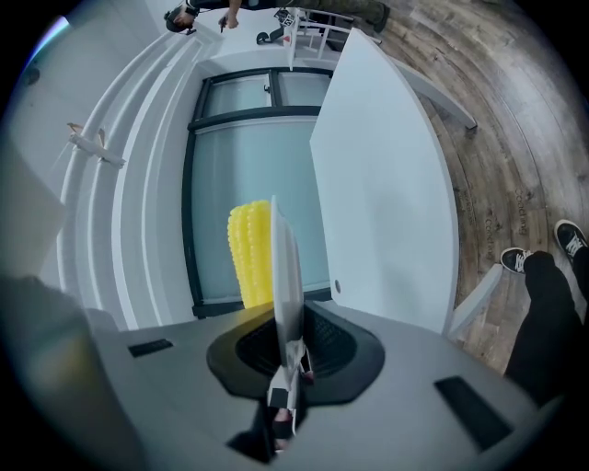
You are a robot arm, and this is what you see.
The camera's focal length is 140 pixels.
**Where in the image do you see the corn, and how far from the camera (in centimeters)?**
(249, 252), 8.6 cm

